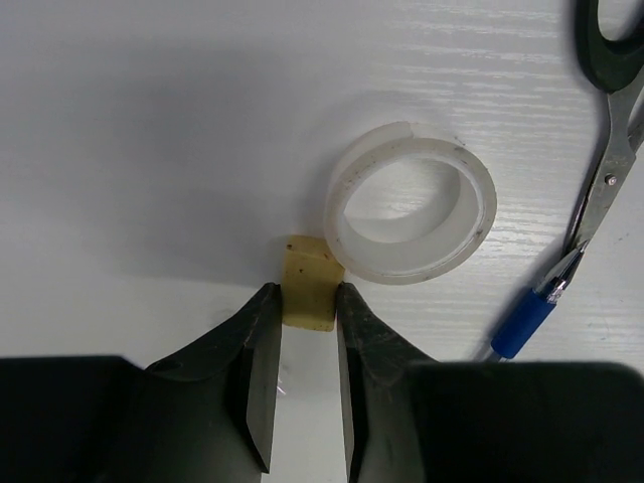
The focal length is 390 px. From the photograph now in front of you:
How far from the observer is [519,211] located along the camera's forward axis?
0.444 ft

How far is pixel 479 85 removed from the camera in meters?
0.12

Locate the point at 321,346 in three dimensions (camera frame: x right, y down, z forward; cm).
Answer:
(-0.1, 4.2, 16.8)

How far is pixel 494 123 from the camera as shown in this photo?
122 mm

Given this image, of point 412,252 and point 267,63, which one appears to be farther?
point 412,252

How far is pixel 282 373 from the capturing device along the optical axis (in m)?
0.18

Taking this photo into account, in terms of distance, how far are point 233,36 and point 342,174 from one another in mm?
51

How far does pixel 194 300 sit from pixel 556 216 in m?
0.14

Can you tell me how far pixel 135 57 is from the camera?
0.12m

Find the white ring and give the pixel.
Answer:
(481, 211)

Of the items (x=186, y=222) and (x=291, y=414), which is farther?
(x=291, y=414)

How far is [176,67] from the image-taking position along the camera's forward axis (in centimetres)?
11.8

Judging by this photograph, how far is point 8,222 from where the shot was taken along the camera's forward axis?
0.14 meters

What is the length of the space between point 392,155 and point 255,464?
0.09 m

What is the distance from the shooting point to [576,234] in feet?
0.45

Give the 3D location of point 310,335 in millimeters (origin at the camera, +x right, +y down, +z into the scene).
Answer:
(-6, 37, 165)

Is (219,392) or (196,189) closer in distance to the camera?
(219,392)

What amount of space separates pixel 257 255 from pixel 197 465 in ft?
0.30
